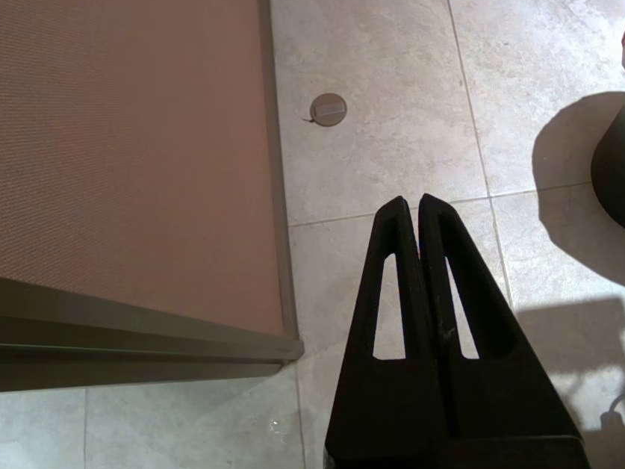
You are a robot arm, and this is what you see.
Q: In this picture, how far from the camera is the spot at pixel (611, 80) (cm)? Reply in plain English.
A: Estimated at 71.8 cm.
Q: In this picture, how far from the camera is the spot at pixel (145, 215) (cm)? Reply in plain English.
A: Estimated at 31.2 cm.
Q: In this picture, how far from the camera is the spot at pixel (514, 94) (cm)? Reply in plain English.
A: Estimated at 74.0 cm.
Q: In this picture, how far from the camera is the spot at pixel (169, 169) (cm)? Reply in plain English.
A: Estimated at 35.4 cm.
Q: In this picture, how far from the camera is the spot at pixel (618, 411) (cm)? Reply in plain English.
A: Estimated at 58.2 cm.
